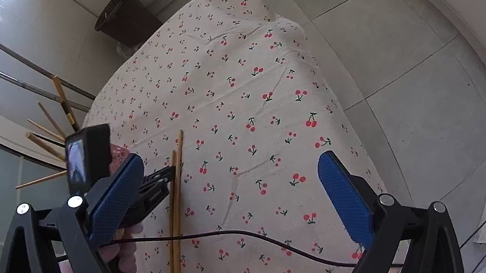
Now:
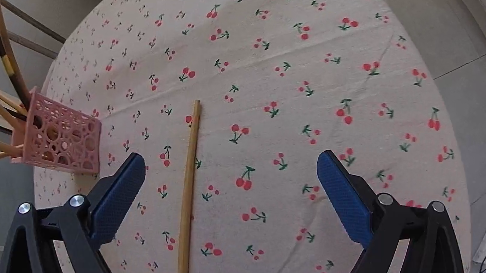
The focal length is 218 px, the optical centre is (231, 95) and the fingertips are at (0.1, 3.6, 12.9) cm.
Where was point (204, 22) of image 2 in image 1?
[181, 84]
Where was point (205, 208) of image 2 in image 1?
[185, 187]
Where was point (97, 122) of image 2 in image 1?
[127, 151]
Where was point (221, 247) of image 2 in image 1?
[194, 209]
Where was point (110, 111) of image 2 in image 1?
[134, 143]
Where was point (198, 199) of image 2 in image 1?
[182, 183]
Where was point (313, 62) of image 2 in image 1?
[235, 99]
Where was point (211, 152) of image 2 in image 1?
[188, 156]
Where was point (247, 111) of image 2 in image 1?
[203, 132]
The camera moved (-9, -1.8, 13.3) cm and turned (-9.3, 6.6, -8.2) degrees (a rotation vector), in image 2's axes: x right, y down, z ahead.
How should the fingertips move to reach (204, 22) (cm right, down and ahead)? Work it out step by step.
Same point in image 1: (181, 84)
Lens distortion: small
Corrected for the turn = (181, 84) rotated by (9.3, -6.6, 8.2) degrees = (157, 38)
Parallax in x = 157 − 204 = -47 px
Pixels from centre = 157 − 231 = -74 px
Depth = (focal length × move right − pixels from centre × move ahead) / parallax = (218 × (-9) − (-74) × 13.3) / (-47) = (-1962 − (-984.2)) / (-47) = -977.8 / (-47) = 20.8 cm
Right of the camera ≈ -2.7 cm
Down from the camera ≈ -7.3 cm
Offset = (right, down, depth) − fingertips = (-2.7, -7.3, 20.8) − (0.1, 3.6, 12.9) = (-2.8, -10.9, 7.9) cm
If I closed now, would that point be between the fingertips? no
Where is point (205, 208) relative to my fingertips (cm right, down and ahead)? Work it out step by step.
Same point in image 1: (185, 187)
Lens distortion: noticeable, but triangulation still works here
Corrected for the turn = (185, 187) rotated by (9.3, -6.6, 8.2) degrees = (151, 141)
Parallax in y = 141 − 208 = -67 px
Pixels from centre = 141 − 95 = 46 px
Depth = (focal length × move down − pixels from centre × move ahead) / parallax = (218 × (-1.8) − 46 × 13.3) / (-67) = (-392.4 − 611.8) / (-67) = -1004.2 / (-67) = 15.0 cm
Right of the camera ≈ -2.0 cm
Down from the camera ≈ 8.7 cm
Offset = (right, down, depth) − fingertips = (-2.0, 8.7, 15.0) − (0.1, 3.6, 12.9) = (-2.1, 5.1, 2.1) cm
If I closed now, would that point be between the fingertips? no
